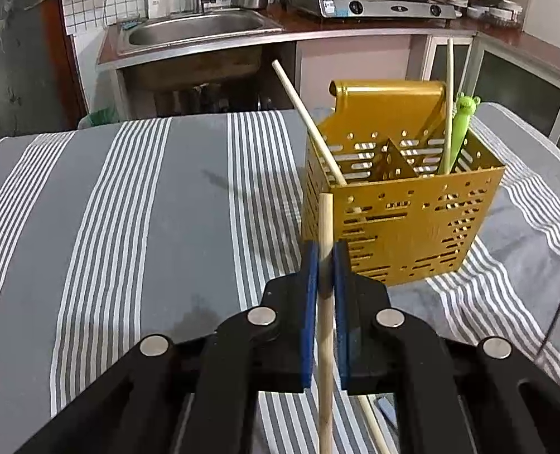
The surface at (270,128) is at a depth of 0.495 metres.
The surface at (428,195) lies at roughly 0.234 metres from the camera.
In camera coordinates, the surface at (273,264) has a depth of 0.331 metres.
